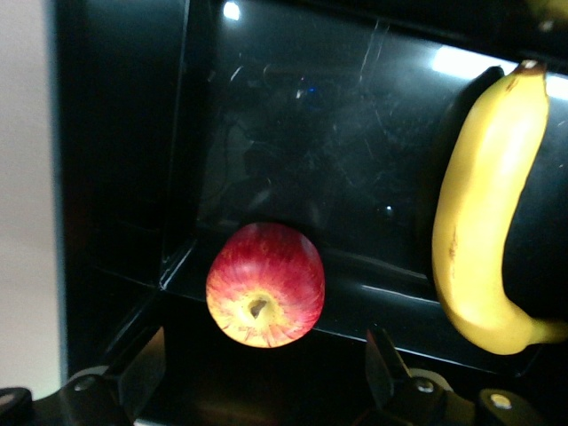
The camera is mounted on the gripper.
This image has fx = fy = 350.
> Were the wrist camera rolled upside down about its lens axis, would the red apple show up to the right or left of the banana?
right
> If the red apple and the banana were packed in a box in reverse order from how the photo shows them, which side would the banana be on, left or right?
left
